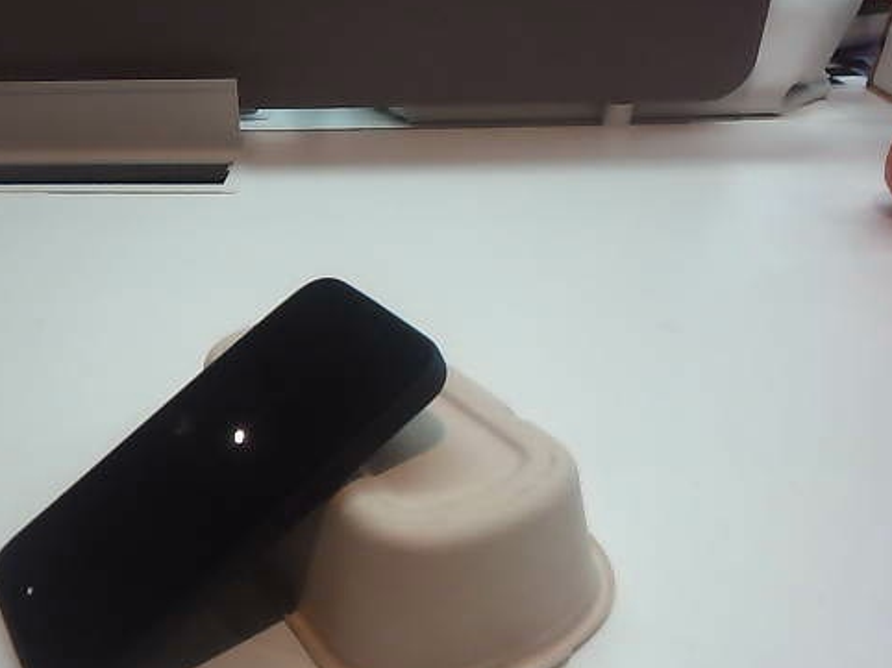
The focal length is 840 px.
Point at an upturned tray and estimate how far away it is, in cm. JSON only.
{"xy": [463, 543], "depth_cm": 24.1}
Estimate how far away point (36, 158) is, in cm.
71.3
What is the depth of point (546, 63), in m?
0.694
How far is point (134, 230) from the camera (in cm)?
57.5
